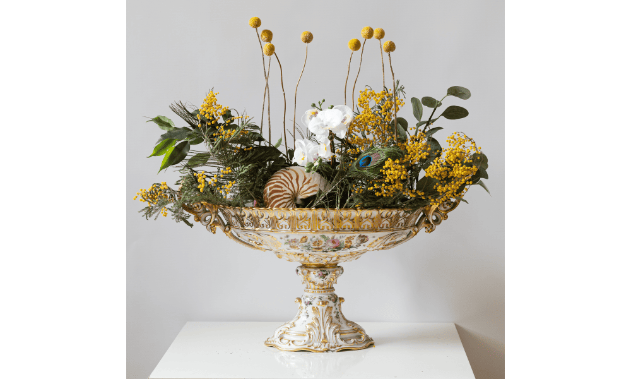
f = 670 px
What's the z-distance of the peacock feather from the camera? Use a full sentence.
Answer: Looking through the camera, the peacock feather is about 1.37 m away.
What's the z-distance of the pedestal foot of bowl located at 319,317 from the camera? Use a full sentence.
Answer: From the lens, the pedestal foot of bowl located at 319,317 is about 1.50 m away.
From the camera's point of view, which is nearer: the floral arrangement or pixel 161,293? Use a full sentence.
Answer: Of the floral arrangement and pixel 161,293, nearest the camera position is the floral arrangement.
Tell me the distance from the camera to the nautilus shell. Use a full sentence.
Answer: The z-distance from the camera to the nautilus shell is 1.39 m.
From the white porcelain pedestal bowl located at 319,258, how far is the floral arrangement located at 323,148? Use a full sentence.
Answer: The straight-line distance between the white porcelain pedestal bowl located at 319,258 and the floral arrangement located at 323,148 is 0.24 m.
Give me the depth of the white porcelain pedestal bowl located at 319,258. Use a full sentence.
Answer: The range from the camera to the white porcelain pedestal bowl located at 319,258 is 1.44 m.
